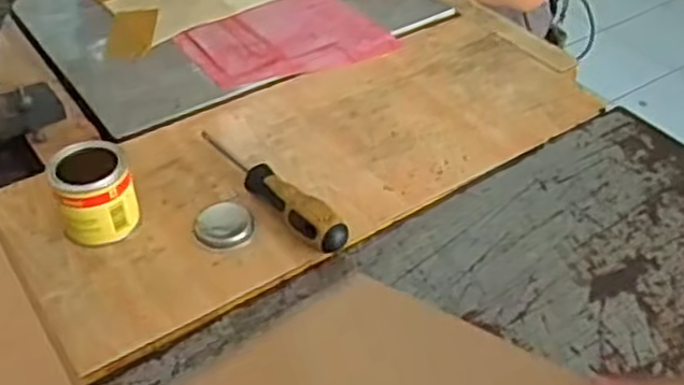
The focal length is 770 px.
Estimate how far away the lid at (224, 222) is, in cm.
57.7
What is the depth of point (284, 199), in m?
0.59
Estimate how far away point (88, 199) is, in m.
0.54
